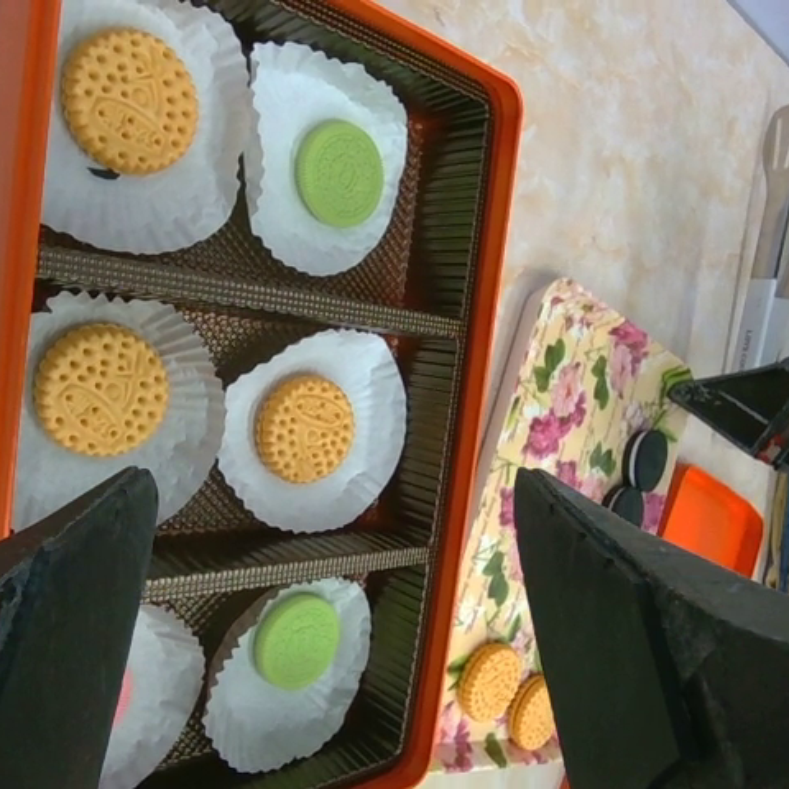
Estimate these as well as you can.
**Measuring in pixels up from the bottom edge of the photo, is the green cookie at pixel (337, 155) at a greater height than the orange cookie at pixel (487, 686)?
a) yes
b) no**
a

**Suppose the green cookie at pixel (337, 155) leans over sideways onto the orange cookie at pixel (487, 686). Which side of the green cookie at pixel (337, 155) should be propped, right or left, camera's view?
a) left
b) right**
b

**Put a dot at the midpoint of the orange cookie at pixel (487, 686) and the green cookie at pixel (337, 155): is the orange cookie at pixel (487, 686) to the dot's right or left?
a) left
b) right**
b

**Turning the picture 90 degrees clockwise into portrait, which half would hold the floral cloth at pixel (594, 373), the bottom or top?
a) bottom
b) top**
a

